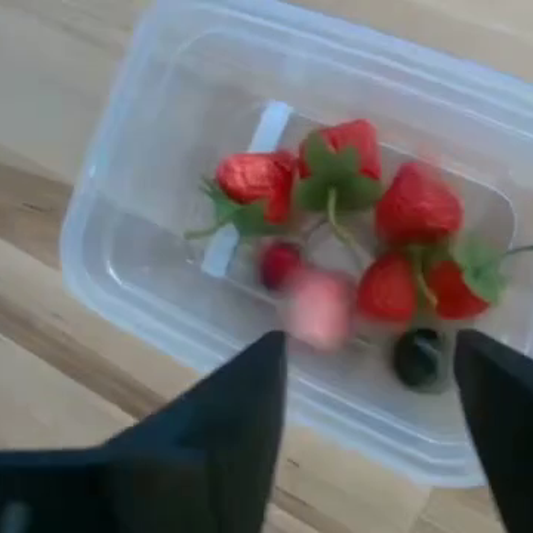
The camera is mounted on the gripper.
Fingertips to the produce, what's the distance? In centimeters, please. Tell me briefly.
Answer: approx 7.7 centimeters
